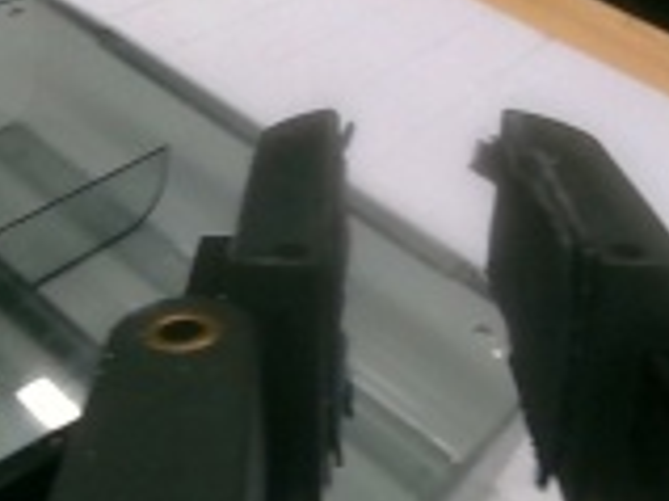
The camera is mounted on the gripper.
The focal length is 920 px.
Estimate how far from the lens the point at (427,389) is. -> around 8.9in
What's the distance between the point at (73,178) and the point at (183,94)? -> around 2.1in
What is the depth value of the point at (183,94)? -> around 9.4in
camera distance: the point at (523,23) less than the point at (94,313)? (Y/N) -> N
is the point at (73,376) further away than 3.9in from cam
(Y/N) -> Y
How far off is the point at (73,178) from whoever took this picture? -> around 10.7in
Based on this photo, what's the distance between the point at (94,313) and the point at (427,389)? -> around 3.4in
